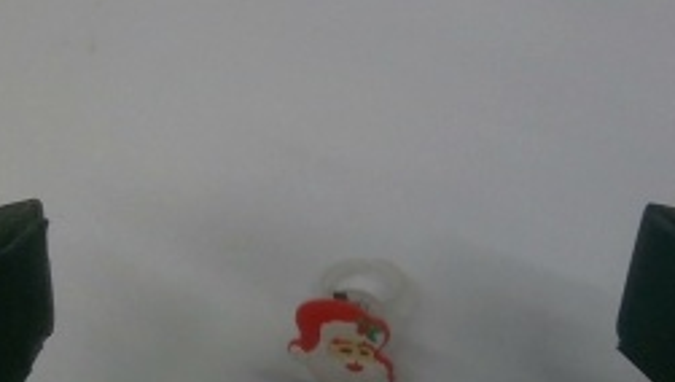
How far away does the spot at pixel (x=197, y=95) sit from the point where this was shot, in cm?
Close to 19.0cm.
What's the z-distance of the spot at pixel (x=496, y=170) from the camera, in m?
Roughly 0.175m.
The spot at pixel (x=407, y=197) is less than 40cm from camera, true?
yes
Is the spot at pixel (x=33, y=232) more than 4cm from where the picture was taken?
yes
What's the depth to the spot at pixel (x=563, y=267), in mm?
The depth is 156mm.
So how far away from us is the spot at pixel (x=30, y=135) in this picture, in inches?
I'd estimate 7.0in.
